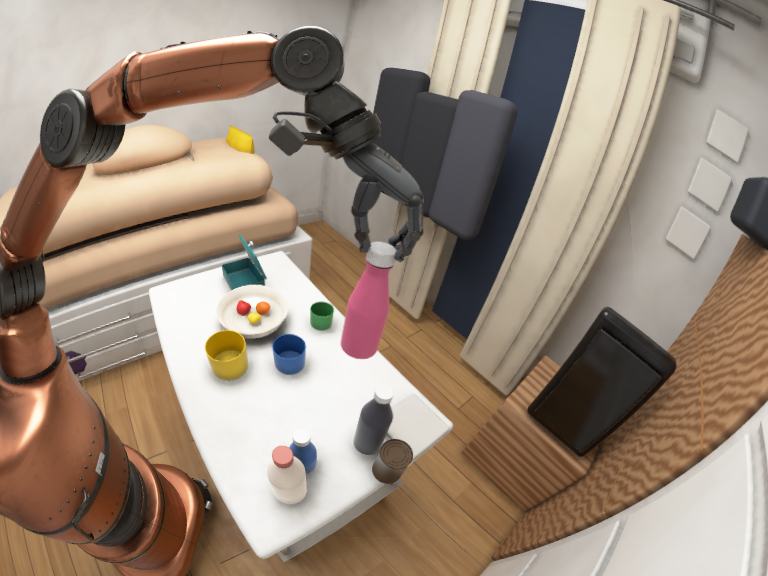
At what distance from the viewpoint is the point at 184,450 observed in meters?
1.12

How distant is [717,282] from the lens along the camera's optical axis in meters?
0.71

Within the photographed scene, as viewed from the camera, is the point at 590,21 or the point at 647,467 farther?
the point at 590,21

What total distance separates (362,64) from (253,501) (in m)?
2.74

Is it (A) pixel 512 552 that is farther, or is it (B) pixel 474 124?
(B) pixel 474 124

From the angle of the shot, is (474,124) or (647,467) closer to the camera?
(647,467)

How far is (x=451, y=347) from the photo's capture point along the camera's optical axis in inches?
79.49

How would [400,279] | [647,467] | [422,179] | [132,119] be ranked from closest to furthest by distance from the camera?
[132,119]
[647,467]
[422,179]
[400,279]

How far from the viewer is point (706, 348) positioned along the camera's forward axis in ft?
1.93

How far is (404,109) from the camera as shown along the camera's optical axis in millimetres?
1421

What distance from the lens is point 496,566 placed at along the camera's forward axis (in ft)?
2.74

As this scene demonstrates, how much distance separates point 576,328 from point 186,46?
6.155 feet

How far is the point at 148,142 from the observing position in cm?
112.9

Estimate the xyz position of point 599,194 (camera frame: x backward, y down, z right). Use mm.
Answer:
(-1031, -374, 863)

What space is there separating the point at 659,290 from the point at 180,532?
2.15m

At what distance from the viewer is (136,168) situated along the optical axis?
3.782 ft

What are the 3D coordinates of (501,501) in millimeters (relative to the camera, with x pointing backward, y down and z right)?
(-1204, 1017, 560)

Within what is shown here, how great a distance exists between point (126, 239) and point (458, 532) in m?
2.01

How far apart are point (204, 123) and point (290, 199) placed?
1108mm

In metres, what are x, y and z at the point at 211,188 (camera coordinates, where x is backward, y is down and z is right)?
(-1.331, -0.482, -0.835)

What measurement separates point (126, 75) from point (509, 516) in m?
1.81

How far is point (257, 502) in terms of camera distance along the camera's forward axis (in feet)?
1.66

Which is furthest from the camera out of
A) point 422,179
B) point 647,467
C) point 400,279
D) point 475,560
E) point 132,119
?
point 400,279
